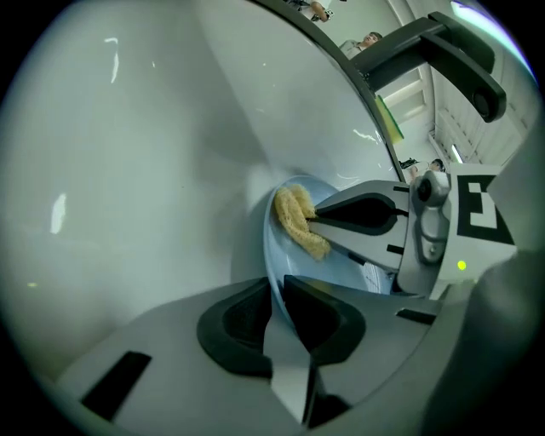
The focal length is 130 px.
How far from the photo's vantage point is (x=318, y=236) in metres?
0.13

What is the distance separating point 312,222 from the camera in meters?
0.14

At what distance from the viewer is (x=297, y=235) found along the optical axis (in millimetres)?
134

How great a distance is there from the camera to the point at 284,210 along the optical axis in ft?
0.44

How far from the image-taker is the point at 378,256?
0.09m

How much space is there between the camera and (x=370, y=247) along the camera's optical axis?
0.313 ft

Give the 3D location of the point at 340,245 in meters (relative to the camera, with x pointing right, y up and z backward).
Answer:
(0.065, -0.029, -0.115)

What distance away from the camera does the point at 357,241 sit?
0.10m

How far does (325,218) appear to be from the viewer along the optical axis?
5.49 inches

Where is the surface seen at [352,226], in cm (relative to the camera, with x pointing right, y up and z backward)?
(7.6, -1.1, -11.2)

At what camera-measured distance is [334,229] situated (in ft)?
0.40

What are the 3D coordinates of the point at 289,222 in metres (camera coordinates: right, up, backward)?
(0.016, -0.007, -0.133)
